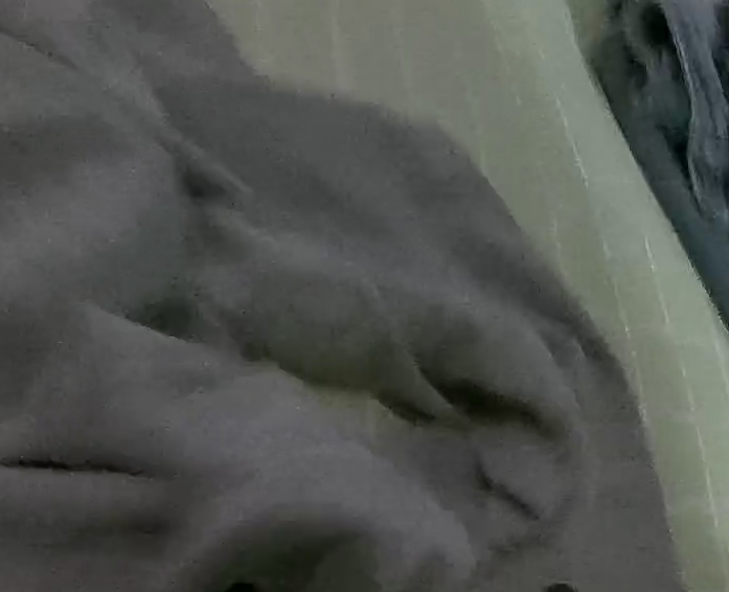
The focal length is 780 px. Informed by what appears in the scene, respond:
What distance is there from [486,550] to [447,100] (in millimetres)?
227

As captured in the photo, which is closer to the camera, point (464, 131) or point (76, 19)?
point (76, 19)

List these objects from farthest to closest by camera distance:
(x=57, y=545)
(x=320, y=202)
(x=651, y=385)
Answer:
1. (x=651, y=385)
2. (x=320, y=202)
3. (x=57, y=545)

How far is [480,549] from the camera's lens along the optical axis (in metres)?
0.241

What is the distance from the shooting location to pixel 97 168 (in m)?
0.210

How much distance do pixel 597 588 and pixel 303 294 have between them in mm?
156

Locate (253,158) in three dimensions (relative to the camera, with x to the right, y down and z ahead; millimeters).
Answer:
(-40, -50, 276)

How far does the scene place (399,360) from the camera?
0.822 feet

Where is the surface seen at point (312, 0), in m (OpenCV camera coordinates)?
(-0.027, -0.148, 0.368)

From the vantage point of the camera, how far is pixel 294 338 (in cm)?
24.1

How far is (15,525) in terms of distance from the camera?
15.8 centimetres

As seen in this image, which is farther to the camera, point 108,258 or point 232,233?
point 232,233

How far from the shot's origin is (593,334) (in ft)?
1.068

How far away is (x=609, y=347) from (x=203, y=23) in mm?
224

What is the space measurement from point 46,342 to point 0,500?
40 mm

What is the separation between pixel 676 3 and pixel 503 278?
0.283 meters

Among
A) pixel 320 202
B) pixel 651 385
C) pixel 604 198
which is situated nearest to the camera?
pixel 320 202

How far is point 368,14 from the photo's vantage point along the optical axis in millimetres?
385

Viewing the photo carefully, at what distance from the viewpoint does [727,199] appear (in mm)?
438

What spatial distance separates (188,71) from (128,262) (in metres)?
0.105

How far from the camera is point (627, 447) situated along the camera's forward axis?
1.045 feet

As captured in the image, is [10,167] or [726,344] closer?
[10,167]

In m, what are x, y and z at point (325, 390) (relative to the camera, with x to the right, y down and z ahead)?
(-0.013, 0.031, 0.257)
